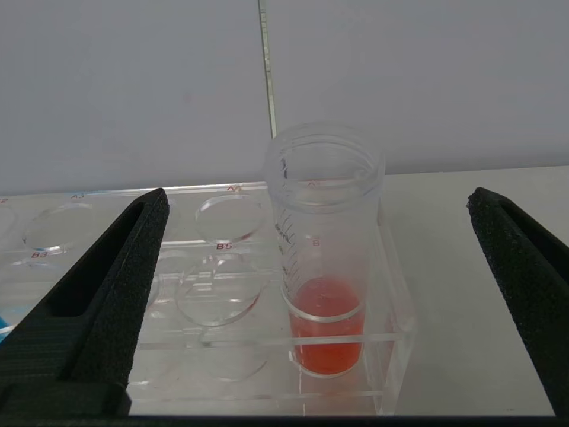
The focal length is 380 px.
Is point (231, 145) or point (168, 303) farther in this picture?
point (231, 145)

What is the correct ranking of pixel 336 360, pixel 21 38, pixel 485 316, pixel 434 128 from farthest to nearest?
pixel 434 128 > pixel 21 38 > pixel 485 316 > pixel 336 360

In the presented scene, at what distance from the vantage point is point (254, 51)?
24.2cm

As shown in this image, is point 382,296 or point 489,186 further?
point 489,186

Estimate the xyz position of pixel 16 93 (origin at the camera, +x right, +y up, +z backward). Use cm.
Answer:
(-18.2, 8.1, -25.9)

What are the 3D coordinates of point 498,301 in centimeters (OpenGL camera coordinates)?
(12.2, -5.0, -21.7)

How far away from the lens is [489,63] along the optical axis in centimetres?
24.9

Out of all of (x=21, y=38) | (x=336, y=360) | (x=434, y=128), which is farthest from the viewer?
(x=434, y=128)

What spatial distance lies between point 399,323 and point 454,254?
0.220ft

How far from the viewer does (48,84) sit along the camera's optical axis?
0.835ft

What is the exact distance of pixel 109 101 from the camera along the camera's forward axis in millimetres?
263

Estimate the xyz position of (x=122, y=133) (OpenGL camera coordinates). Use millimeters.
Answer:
(-118, 59, -278)

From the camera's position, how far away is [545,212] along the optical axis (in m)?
0.272

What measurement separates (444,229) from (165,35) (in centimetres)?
22.3

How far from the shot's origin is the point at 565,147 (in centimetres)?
29.2

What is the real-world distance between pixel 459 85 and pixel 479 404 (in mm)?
197

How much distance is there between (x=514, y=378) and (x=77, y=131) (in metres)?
0.311

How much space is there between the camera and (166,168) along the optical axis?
298 mm

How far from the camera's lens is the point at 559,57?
247 millimetres

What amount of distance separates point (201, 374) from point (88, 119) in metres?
0.195

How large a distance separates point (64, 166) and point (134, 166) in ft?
0.178

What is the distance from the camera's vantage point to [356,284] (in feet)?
0.386

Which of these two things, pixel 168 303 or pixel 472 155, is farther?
pixel 472 155
